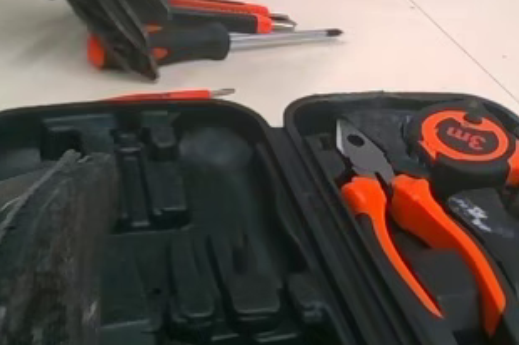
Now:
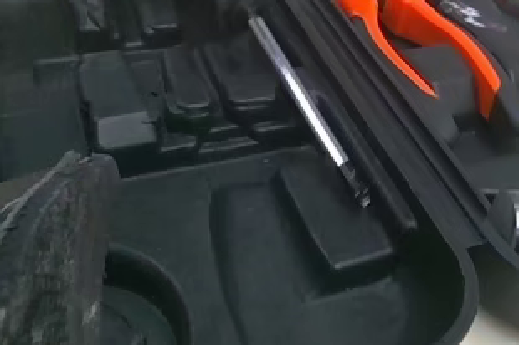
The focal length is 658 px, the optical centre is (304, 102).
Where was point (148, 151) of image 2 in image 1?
out of view
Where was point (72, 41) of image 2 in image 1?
hidden
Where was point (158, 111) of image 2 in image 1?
[160, 316]
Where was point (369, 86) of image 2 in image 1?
[373, 298]
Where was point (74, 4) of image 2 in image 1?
hidden
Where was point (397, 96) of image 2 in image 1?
[401, 314]
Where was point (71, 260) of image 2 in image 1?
on the gripper
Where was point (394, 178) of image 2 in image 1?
out of view
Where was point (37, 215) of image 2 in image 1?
on the gripper
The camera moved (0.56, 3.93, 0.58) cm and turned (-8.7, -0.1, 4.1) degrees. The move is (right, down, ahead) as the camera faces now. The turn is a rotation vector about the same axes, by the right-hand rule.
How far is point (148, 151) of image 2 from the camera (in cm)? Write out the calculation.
In image 1: out of view, so can't triangulate
Depth by eye ≈ 22.1 cm
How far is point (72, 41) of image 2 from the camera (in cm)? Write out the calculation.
In image 1: hidden, so can't triangulate
Depth by eye ≈ 27.3 cm
